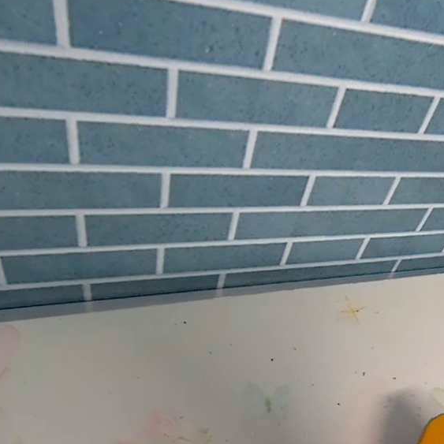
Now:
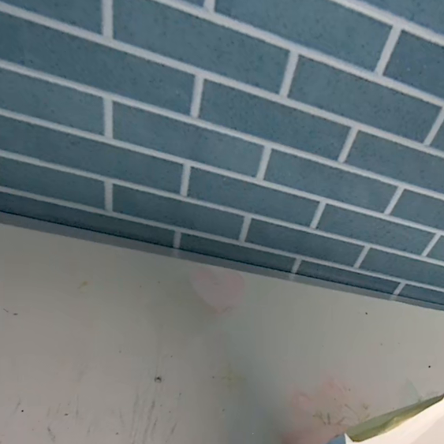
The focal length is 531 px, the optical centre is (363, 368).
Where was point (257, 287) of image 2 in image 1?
[37, 335]
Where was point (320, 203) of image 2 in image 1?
[76, 216]
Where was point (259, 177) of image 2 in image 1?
out of view
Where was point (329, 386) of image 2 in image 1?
[154, 423]
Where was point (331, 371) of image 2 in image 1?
[154, 404]
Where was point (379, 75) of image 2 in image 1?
[67, 46]
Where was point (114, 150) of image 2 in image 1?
out of view
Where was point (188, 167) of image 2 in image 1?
out of view
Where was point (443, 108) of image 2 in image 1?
[171, 69]
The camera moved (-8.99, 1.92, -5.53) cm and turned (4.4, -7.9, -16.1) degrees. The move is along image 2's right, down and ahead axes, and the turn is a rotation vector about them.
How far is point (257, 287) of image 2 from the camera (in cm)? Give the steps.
In image 1: (37, 335)
Lens distortion: small, but non-square pixels can throw off triangulation
Estimated depth ≈ 54.1 cm
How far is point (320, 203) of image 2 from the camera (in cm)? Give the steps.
In image 1: (76, 216)
Lens distortion: small, but non-square pixels can throw off triangulation
Estimated depth ≈ 50.7 cm
